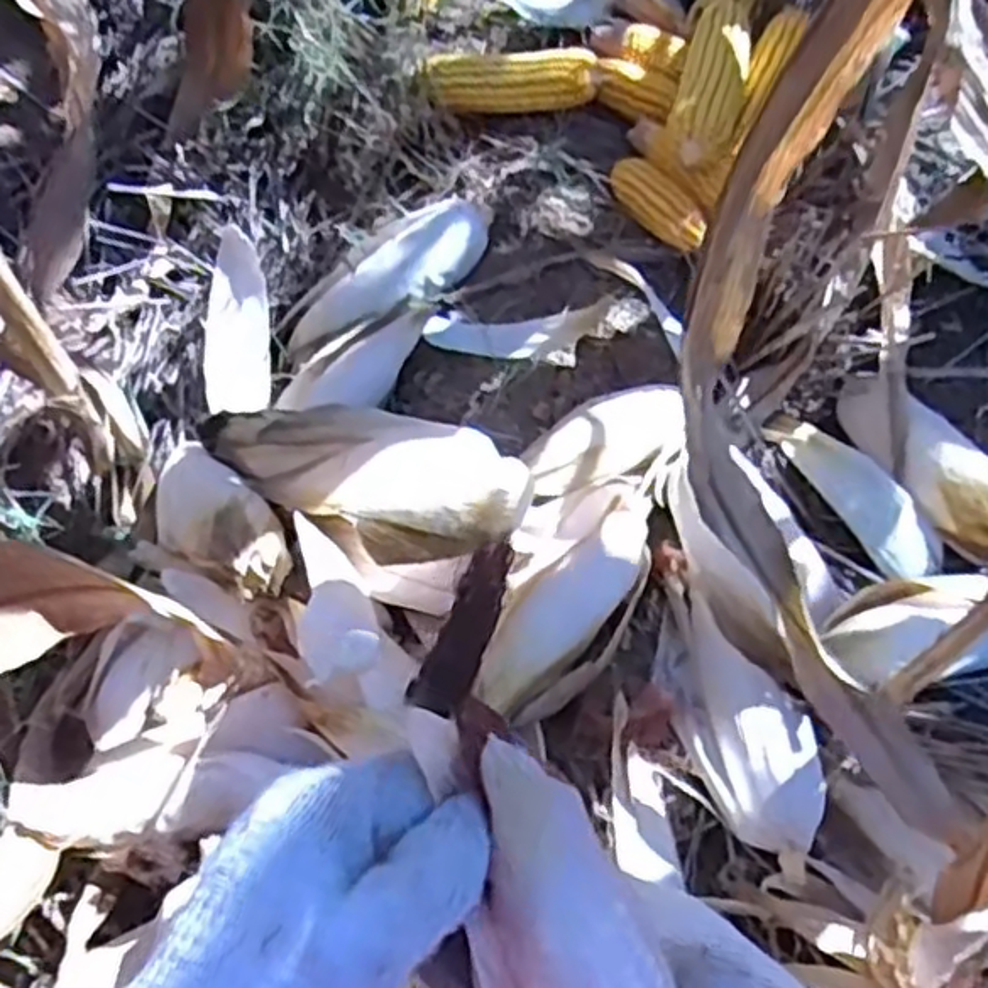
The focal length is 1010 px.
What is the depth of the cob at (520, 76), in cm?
93.6
